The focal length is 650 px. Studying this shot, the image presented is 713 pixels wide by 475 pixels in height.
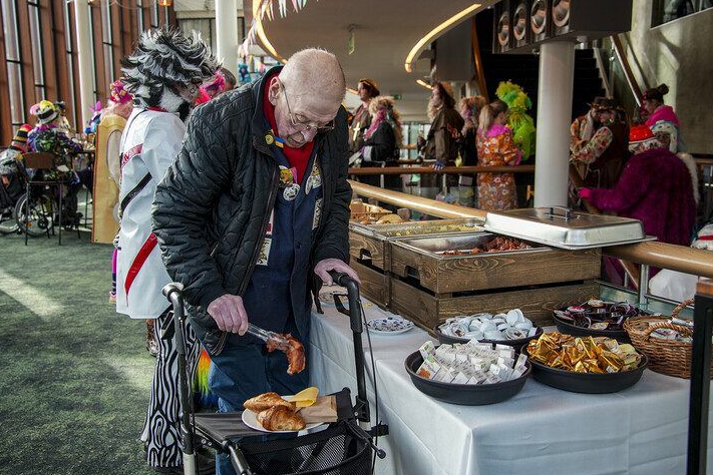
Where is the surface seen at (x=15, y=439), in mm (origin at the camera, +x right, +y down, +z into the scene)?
(-1481, 878, 2820)

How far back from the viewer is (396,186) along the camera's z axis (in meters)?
6.36

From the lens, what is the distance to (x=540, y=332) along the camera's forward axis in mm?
1677

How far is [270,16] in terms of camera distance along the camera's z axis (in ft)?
24.2

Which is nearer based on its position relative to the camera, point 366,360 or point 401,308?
point 366,360

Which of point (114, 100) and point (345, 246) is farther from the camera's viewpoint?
point (114, 100)

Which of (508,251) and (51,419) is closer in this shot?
(508,251)

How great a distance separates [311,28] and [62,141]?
11.7 feet

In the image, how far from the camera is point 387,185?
6314 mm

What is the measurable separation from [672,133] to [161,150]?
3.51 metres

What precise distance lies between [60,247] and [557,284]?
24.2ft

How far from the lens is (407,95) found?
68.7 ft

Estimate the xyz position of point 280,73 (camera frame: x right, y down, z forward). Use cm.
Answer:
(-20, -44, 172)

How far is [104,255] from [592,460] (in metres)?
6.93

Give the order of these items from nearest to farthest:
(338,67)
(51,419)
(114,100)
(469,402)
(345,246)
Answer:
(469,402)
(338,67)
(345,246)
(51,419)
(114,100)

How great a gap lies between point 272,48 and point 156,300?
8.25 metres

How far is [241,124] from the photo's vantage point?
1695mm

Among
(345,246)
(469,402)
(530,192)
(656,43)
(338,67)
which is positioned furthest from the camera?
(656,43)

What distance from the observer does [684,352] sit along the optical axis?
147 centimetres

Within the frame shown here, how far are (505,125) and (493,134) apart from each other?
526 mm

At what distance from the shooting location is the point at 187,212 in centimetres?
169

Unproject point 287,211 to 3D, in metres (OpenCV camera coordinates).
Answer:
(-0.19, -0.07, 1.80)

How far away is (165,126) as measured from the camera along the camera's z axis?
2.32 meters
